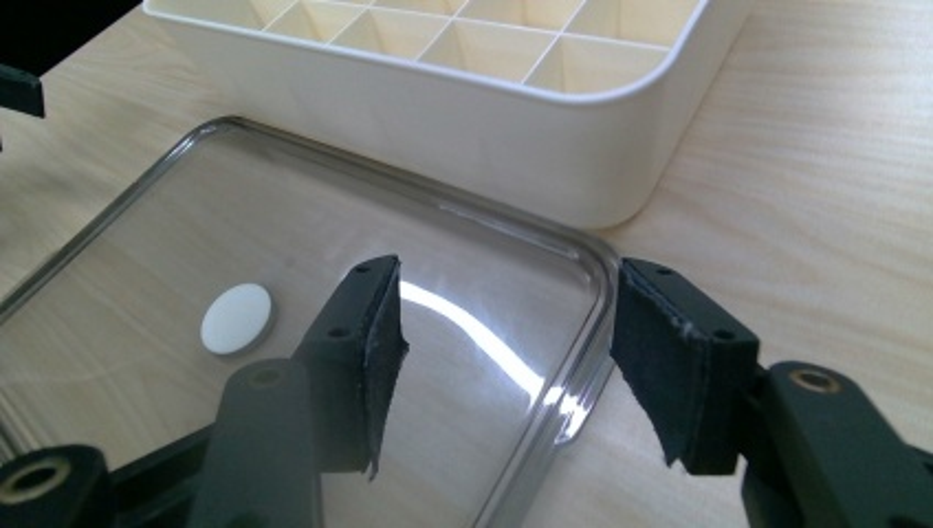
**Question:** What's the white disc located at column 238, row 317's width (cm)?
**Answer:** 3.5 cm.

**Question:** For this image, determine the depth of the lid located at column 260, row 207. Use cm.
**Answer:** 26.1 cm.

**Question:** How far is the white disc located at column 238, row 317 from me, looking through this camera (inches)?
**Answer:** 8.4 in.

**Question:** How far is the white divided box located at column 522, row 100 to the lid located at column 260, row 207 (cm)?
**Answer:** 17.2 cm.

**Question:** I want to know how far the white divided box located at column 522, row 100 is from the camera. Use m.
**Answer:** 0.151 m.

